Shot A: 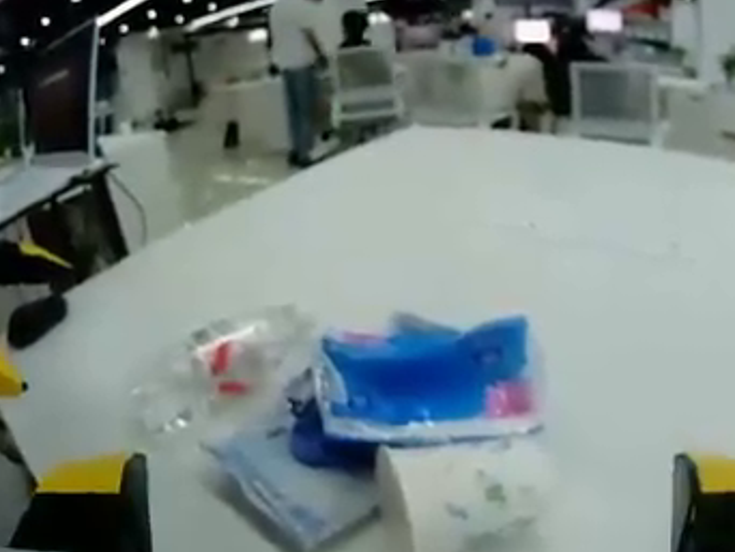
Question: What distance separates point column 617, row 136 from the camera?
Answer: 193.2 cm

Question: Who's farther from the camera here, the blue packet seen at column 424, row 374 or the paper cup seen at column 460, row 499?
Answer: The blue packet

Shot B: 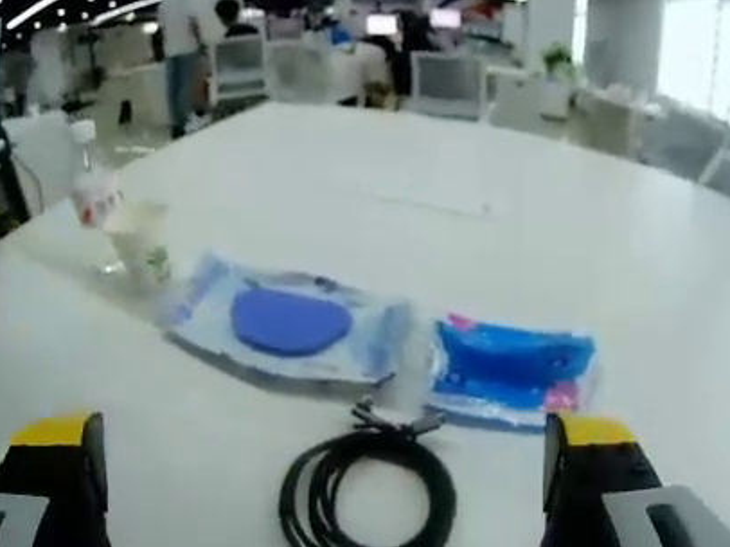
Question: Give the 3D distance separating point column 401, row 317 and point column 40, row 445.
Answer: 28.6 cm

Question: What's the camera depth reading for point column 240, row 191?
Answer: 56.5 cm

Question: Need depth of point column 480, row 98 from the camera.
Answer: 202.0 cm

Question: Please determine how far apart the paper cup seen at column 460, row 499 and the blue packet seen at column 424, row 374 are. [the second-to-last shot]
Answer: 9.8 cm

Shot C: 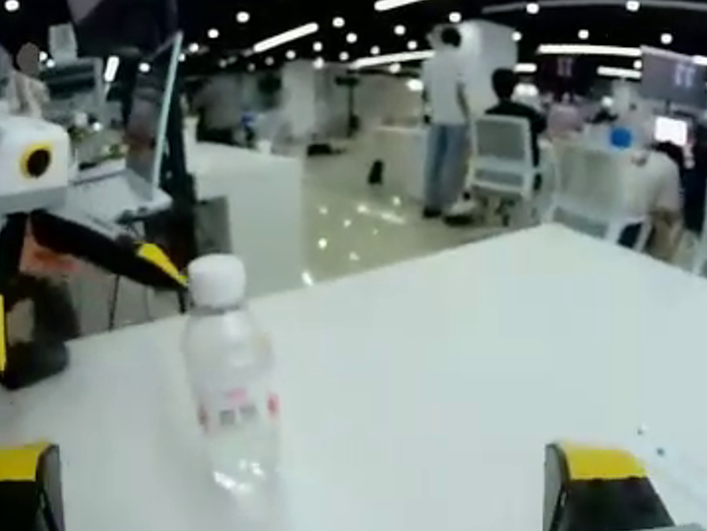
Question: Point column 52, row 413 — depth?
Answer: 32.2 cm

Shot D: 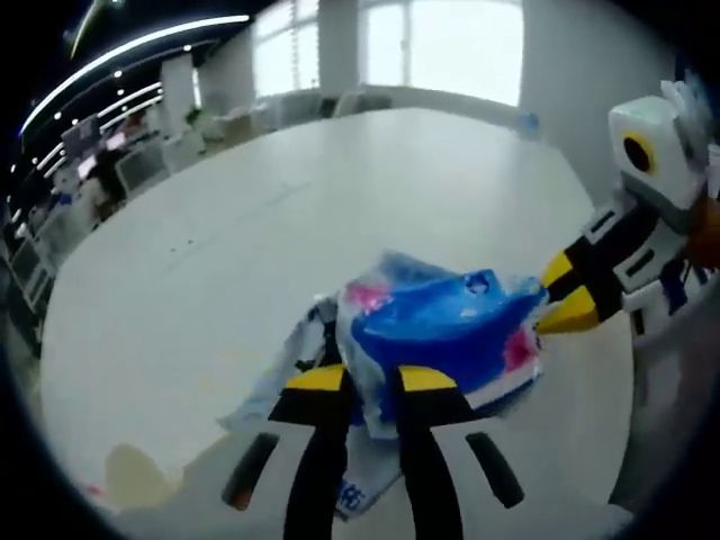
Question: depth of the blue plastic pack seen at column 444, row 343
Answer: 10.9 cm

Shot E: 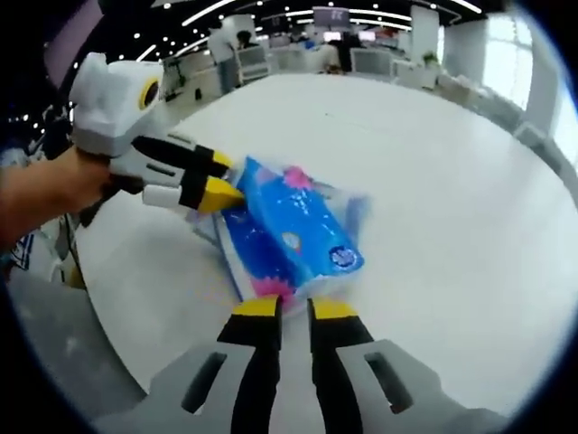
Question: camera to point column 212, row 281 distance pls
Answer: 18.1 cm

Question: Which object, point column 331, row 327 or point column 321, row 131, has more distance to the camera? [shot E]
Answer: Point column 321, row 131

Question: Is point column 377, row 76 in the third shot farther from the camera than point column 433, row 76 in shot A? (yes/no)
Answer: Yes

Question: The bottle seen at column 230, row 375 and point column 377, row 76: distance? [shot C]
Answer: 518.2 cm

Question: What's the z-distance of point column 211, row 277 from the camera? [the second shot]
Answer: 35.4 cm

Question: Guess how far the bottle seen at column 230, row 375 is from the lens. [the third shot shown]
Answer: 23.7 cm

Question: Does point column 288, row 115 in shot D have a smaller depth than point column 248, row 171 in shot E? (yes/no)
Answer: No

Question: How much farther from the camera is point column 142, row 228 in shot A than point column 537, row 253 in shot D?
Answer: 169.4 cm

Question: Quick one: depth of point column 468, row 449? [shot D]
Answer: 4.8 cm

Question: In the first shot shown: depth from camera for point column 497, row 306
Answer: 42.9 cm

